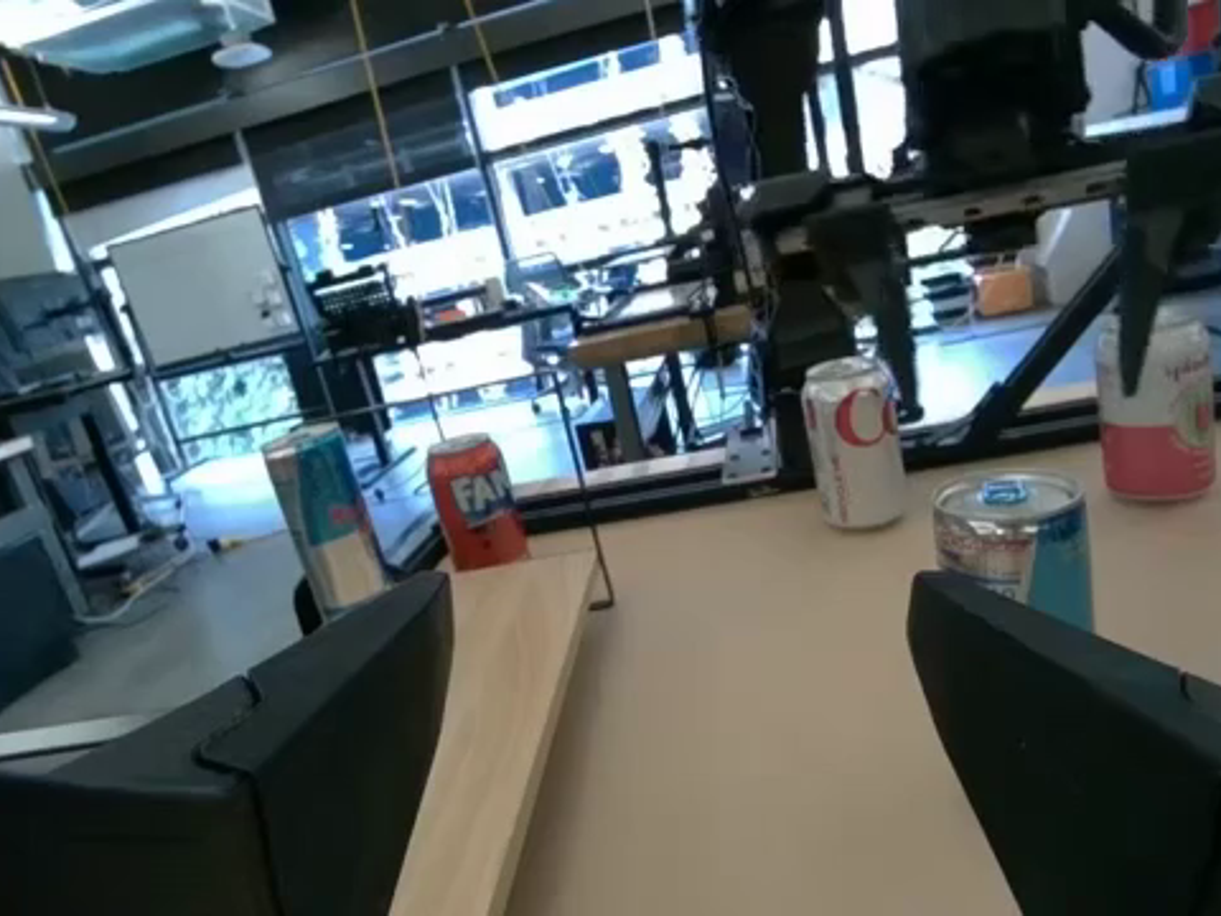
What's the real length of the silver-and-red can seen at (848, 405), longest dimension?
About 125 millimetres.
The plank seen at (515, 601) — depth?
That's 543 millimetres.
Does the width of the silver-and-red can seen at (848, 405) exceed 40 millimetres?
Yes.
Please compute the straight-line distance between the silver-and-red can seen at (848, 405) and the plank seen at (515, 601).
Roughly 272 millimetres in a straight line.
